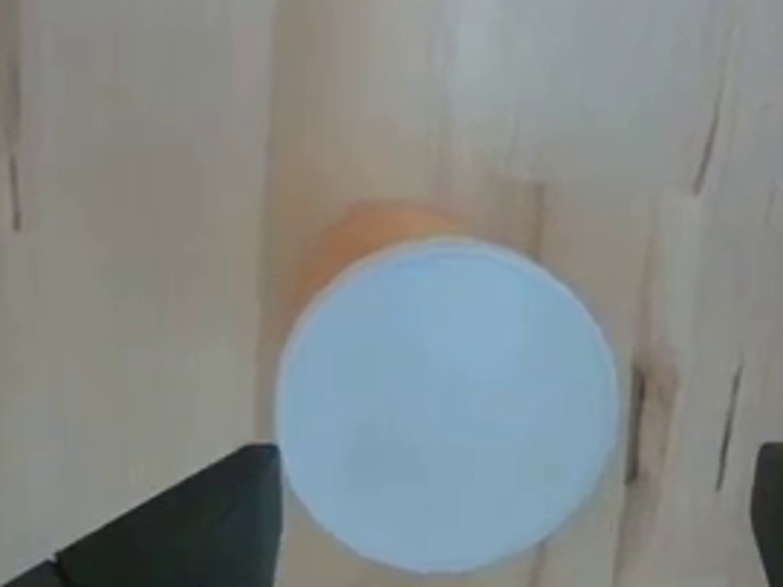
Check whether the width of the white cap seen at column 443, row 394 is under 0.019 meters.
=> No.
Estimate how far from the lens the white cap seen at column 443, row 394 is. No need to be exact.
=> About 12 centimeters.
